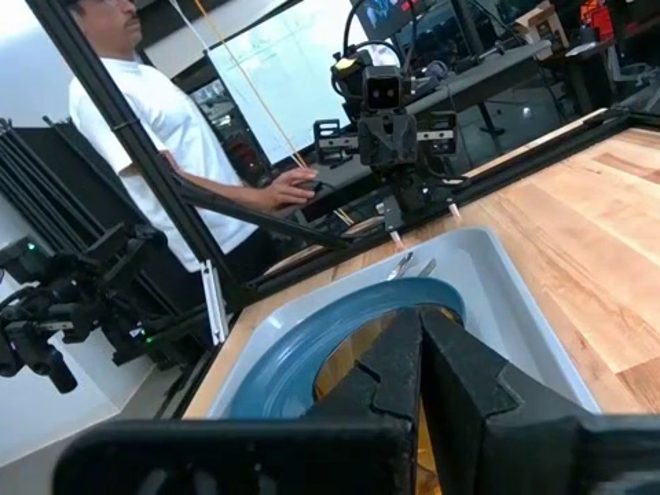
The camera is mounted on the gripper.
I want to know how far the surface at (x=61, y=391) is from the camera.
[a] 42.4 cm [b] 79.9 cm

[b] 79.9 cm

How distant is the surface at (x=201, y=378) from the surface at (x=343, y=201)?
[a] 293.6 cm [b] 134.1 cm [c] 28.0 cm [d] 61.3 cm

[d] 61.3 cm

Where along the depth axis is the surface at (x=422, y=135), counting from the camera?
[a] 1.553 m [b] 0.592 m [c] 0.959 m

[b] 0.592 m

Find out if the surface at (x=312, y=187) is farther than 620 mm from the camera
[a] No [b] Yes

[b] Yes

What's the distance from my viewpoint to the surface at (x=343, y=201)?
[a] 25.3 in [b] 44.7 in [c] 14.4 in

[b] 44.7 in

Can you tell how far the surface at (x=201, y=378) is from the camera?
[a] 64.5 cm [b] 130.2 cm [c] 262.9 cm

[a] 64.5 cm

